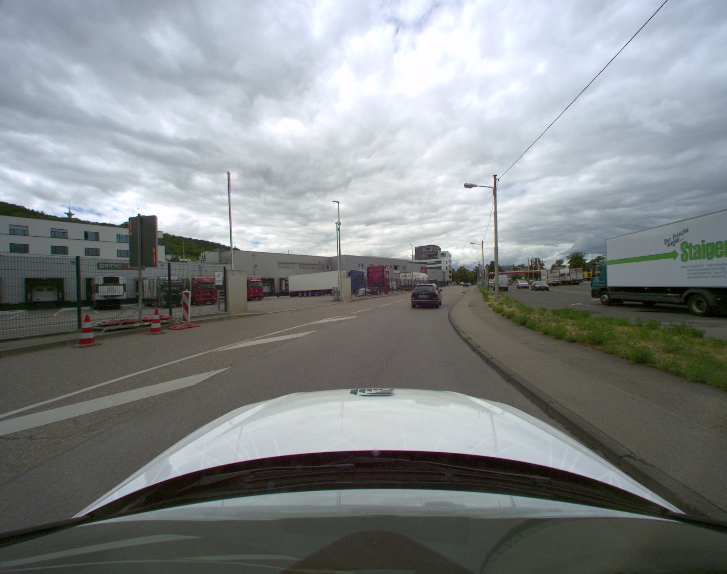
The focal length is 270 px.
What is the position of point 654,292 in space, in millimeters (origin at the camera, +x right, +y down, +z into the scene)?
(13766, 317, 13113)

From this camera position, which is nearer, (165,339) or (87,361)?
(87,361)

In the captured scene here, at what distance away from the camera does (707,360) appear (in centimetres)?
391

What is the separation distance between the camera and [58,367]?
4948 mm

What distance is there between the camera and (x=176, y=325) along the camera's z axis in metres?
9.13

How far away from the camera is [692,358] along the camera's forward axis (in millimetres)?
3917

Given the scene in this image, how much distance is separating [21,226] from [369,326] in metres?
84.6

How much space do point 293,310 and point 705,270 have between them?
58.5ft

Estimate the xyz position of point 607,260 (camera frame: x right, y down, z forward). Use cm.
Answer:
(1323, -134, 1504)

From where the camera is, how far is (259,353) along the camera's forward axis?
612cm

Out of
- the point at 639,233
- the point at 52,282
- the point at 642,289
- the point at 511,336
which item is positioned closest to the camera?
the point at 511,336

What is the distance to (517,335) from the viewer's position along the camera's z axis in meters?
7.12

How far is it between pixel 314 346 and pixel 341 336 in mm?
1415

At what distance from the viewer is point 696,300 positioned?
10386 mm

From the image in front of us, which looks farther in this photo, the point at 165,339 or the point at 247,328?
the point at 247,328

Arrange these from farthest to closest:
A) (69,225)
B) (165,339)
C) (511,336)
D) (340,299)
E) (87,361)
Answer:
(69,225)
(340,299)
(165,339)
(511,336)
(87,361)

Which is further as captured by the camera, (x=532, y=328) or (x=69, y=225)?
(x=69, y=225)

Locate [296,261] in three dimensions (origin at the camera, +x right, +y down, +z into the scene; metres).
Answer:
(-17.81, -5.92, 67.19)

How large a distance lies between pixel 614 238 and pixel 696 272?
4.73m

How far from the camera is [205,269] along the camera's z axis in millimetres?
52354

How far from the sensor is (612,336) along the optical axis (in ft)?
17.6

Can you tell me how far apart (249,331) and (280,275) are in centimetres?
5778

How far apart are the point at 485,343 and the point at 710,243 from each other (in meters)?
10.2
